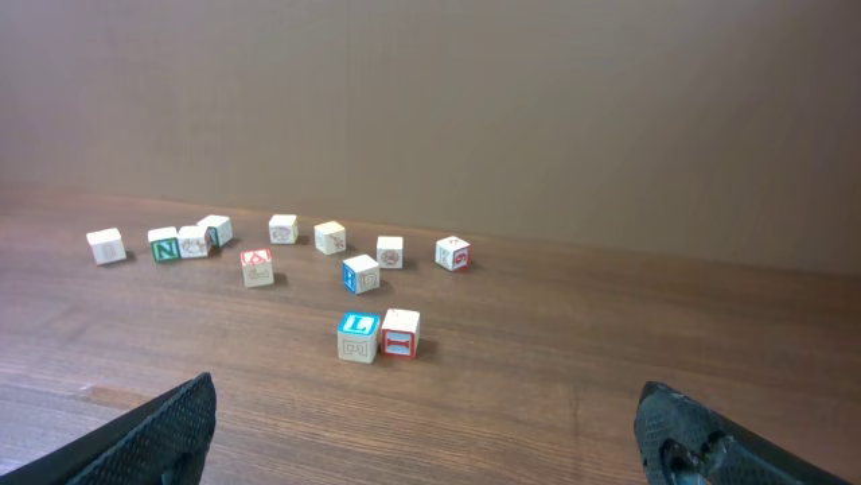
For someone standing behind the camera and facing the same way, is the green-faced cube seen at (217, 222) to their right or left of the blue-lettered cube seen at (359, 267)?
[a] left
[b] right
a
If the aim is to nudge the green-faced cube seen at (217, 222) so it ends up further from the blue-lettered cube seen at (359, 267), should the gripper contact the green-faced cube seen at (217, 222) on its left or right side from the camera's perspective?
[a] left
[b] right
b
